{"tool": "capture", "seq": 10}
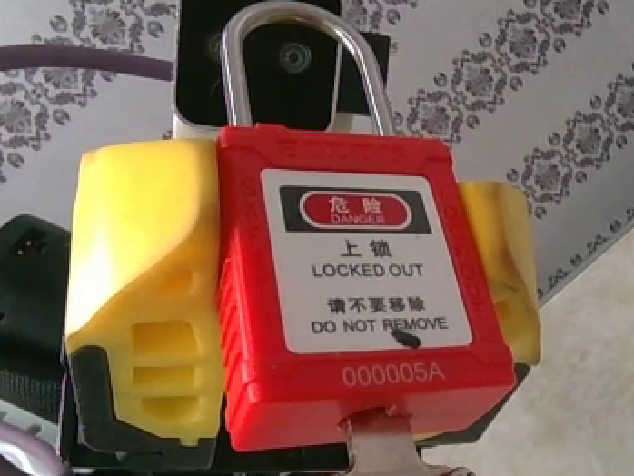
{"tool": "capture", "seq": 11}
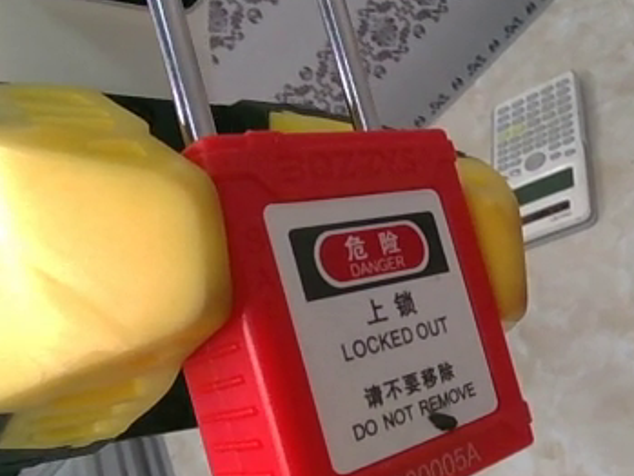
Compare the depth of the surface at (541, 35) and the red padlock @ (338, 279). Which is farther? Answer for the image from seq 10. The surface at (541, 35)
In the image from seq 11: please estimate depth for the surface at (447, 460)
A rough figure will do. ~81 millimetres
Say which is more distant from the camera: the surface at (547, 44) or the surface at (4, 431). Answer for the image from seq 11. The surface at (547, 44)
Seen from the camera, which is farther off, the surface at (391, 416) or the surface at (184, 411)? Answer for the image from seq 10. The surface at (184, 411)
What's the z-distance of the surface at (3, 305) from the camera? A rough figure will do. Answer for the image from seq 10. ~245 millimetres
